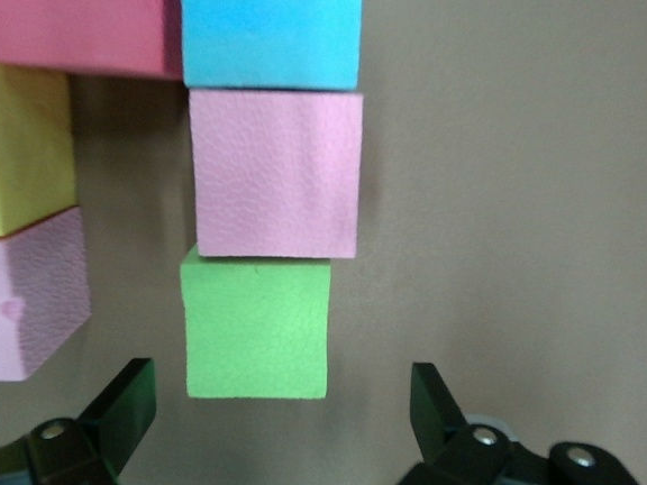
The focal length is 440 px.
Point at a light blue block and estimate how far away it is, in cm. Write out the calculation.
Location: (271, 12)
Edges: (183, 17), (360, 17)
Apparent span = 360 - 183 = 177 px
Physical span ≈ 5.9 cm
Depth = focal length * physical span / apparent span = 440 * 5.9 / 177 = 14.7 cm
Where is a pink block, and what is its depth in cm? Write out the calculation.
Location: (19, 285)
Edges: (19, 232), (19, 380)
Apparent span = 380 - 232 = 148 px
Physical span ≈ 6.0 cm
Depth = focal length * physical span / apparent span = 440 * 6.0 / 148 = 17.8 cm
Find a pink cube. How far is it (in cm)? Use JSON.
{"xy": [72, 8], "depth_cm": 14.1}
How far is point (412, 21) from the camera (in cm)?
20.1
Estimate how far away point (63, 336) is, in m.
0.203
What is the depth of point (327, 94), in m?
0.149
